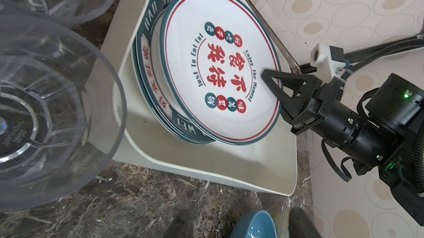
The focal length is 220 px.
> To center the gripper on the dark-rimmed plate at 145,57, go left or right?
left
